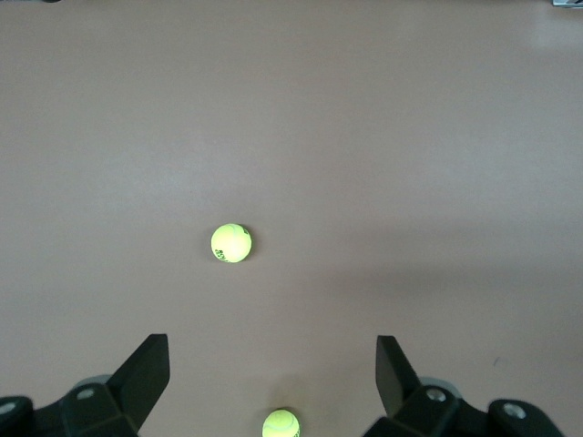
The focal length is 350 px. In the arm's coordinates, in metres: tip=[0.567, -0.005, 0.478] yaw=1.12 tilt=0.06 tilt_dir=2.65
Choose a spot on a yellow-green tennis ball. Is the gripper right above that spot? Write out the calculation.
Yellow-green tennis ball: at (231, 238)
Where the gripper would land: (288, 249)
Error right in the picture: about -0.094 m
Error up in the picture: about 0.024 m
Picture right, in the arm's axes = (cos(yaw), sin(yaw)) = (cos(1.12), sin(1.12)) = (0.436, 0.900)
Picture up, in the arm's axes = (-sin(yaw), cos(yaw)) = (-0.900, 0.436)
Move = error right * picture right + error up * picture up = -0.094 * (0.436, 0.900) + 0.024 * (-0.900, 0.436) = (-0.063, -0.074) m
New position = tip + move = (0.567, -0.005) + (-0.063, -0.074) = (0.504, -0.079) m
Distance to move = sqrt((-0.063)^2 + (-0.074)^2) = 0.097 m
Lined up (within 0.02 m)? 0.097 >= 0.02, so no
